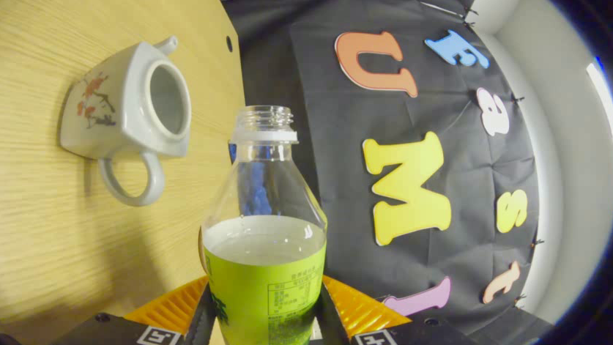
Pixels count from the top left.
[request] Compute the depth difference, pixel (339,184) minus pixel (257,305).
Options: 97 centimetres | 62 centimetres
[reply] 62 centimetres
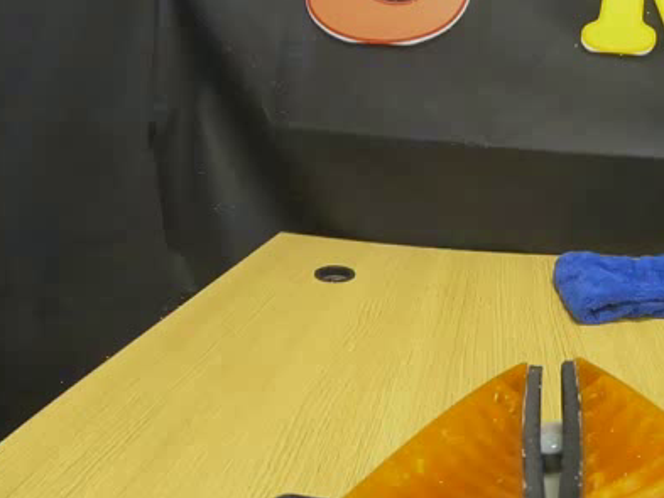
[request] Compute the depth difference, pixel (524,235) minus pixel (279,434).
Options: 54 centimetres | 35 centimetres
[reply] 35 centimetres
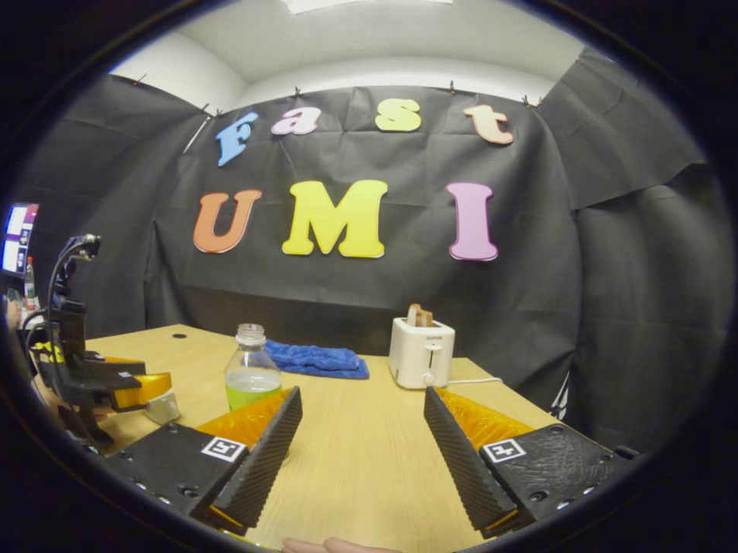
[request] Compute the depth difference, pixel (410,226) minus pixel (400,441).
Options: 135 centimetres | 49 centimetres | 82 centimetres | 30 centimetres
[reply] 49 centimetres
